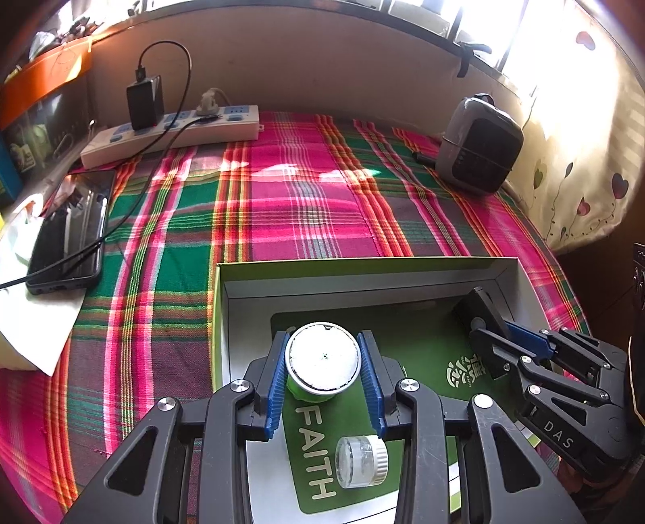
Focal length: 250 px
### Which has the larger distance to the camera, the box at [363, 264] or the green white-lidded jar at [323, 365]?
box

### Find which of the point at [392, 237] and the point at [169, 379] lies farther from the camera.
point at [392, 237]

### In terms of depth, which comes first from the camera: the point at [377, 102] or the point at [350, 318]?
point at [350, 318]

